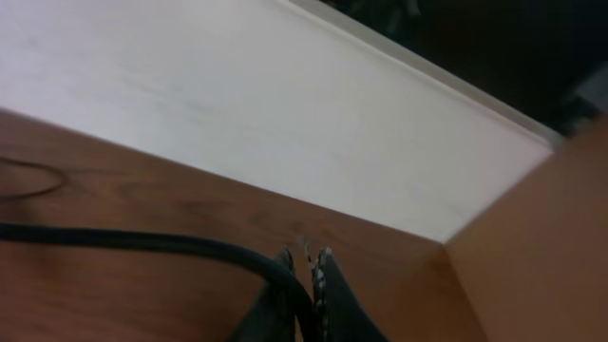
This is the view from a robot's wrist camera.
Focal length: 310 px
<question>How far would I have to move to get from the spot at (182, 47) to the spot at (51, 311) in a straight line? (Unit: m) Return JSON.</question>
<answer>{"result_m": 0.395}</answer>
<question>How far would I have to move to get from the spot at (421, 59) to the spot at (435, 294) in a straight line? (Unit: m) Return JSON.</question>
<answer>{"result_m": 0.518}</answer>
<question>How far would I have to move to get from the spot at (318, 223) to the spot at (219, 132) in a straight line? (Unit: m) Return JSON.</question>
<answer>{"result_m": 0.294}</answer>
